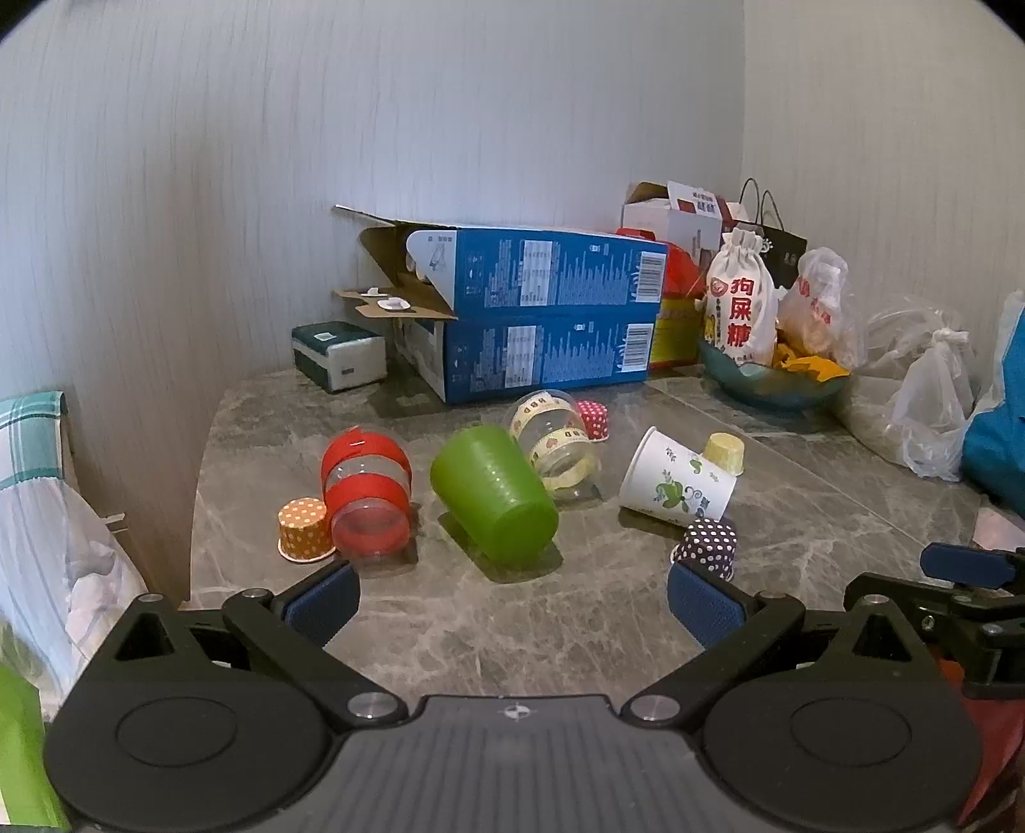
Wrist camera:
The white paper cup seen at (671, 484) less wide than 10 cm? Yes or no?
yes
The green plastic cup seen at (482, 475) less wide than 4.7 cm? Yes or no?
no
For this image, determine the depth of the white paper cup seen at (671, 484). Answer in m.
0.341 m
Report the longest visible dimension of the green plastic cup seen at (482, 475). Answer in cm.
10.2 cm
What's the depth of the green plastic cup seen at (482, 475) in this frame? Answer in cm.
31.5 cm
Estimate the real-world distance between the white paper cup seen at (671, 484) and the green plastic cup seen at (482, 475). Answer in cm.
14.0 cm
